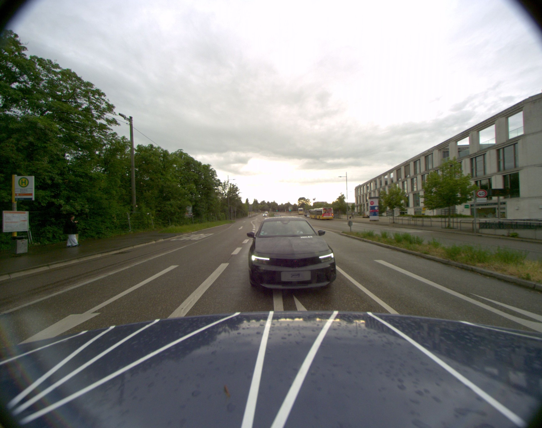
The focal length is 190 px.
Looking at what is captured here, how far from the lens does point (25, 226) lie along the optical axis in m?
8.14

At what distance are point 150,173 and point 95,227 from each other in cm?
1192

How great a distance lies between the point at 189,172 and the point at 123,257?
27.2 metres

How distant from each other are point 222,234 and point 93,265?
10528 millimetres

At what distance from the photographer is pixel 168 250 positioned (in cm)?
998

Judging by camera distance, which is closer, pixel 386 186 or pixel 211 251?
pixel 211 251

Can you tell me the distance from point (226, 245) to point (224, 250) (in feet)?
5.59

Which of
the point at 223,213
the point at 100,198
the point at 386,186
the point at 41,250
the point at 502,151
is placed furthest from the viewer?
the point at 386,186

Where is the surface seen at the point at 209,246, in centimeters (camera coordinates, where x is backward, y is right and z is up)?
(-1084, -357, -172)

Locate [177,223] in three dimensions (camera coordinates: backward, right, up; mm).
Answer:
(-25234, -12543, -1045)

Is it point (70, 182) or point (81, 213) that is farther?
point (81, 213)

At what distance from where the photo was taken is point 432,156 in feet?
135

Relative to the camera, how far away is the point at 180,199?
2664cm

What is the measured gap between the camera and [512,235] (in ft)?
39.2

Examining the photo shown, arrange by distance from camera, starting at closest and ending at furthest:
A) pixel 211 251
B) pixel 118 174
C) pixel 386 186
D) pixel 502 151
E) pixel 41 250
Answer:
1. pixel 211 251
2. pixel 41 250
3. pixel 118 174
4. pixel 502 151
5. pixel 386 186

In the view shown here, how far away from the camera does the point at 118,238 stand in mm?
14572

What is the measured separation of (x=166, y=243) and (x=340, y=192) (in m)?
43.3

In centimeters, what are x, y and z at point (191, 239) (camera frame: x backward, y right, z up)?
(-1470, -620, -178)

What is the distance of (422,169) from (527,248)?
43.1 m

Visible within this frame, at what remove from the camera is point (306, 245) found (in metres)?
4.23

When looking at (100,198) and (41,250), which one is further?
(100,198)

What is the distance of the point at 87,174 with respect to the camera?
1246 cm

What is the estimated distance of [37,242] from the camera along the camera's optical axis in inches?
428
